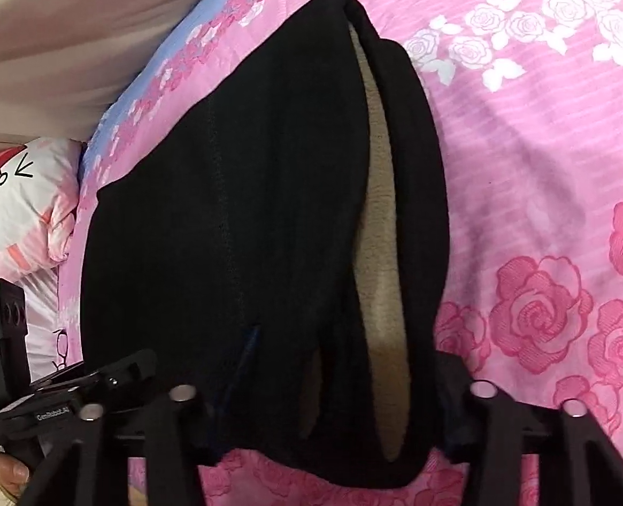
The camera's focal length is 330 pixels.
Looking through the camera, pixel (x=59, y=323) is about 65.5 cm away.
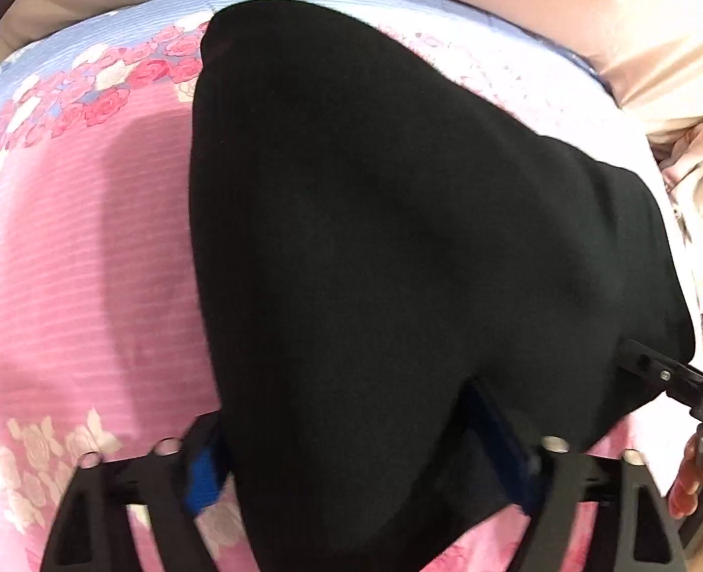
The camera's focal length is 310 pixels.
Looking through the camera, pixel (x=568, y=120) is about 24.5 cm away.
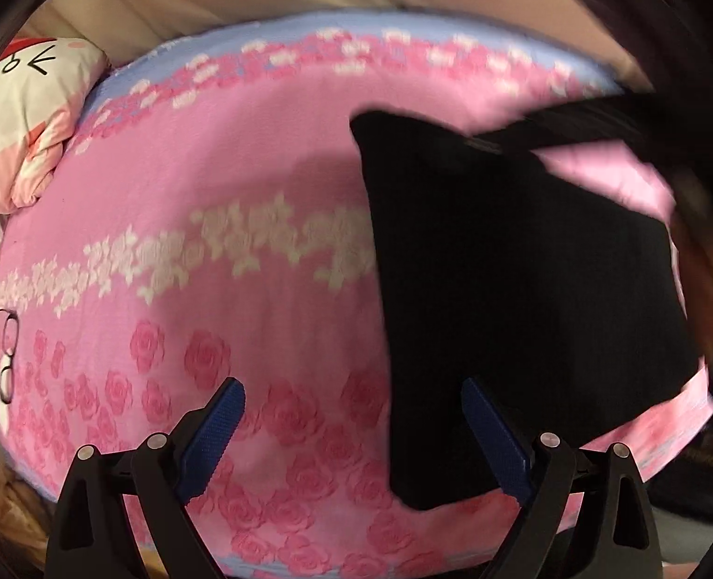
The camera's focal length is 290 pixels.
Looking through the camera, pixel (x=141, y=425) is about 15.4 cm away.
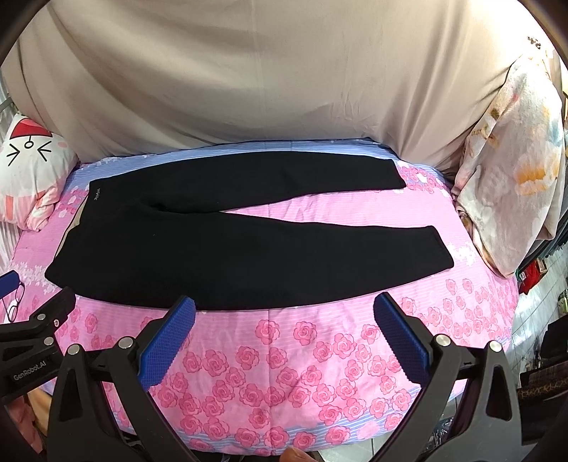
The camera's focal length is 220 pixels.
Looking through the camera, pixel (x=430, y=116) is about 38.5 cm away.
